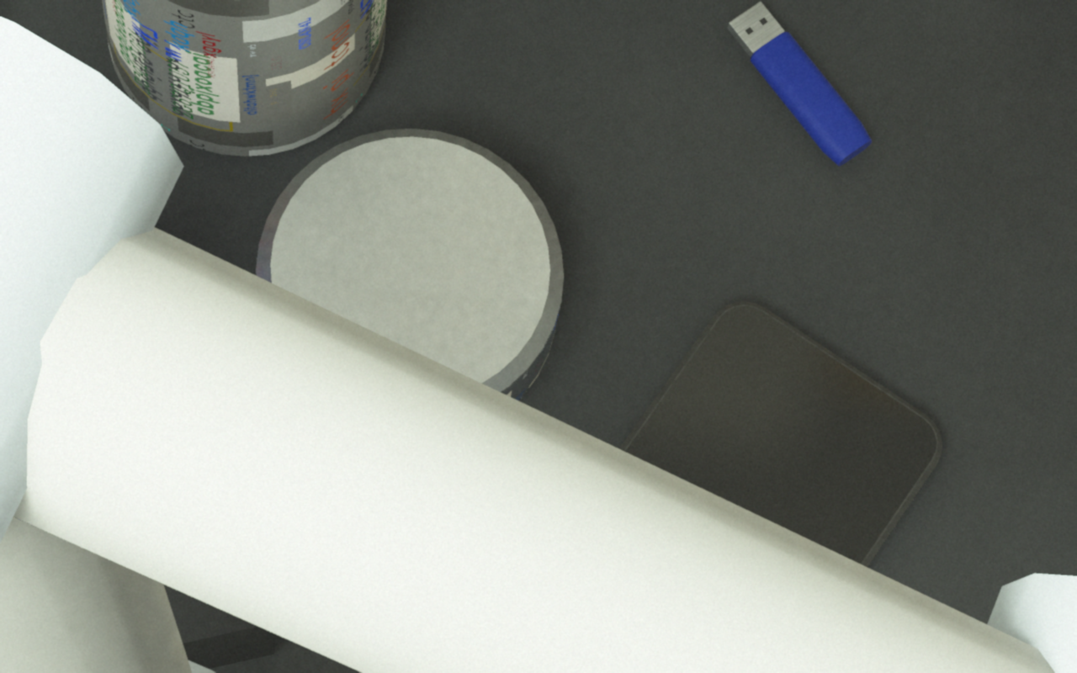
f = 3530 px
From this vantage point, how far off is the can seen at <424, 251>?
Approximately 97.3 cm.
From this vantage point, how far off is the plug seen at <800, 84>?
Approximately 102.5 cm.
From this vantage point, how far off is the spot at pixel <400, 318>?
Approximately 96.7 cm.
From this vantage point, how far off is the spot at pixel <136, 453>?
Approximately 43.7 cm.
From this vantage point, how far off is the spot at pixel <199, 152>?
Approximately 101.5 cm.
From this vantage point, how far off is the spot at pixel <757, 496>?
Approximately 98.5 cm.
what depth is the spot at pixel <238, 218> at
Approximately 101.0 cm.
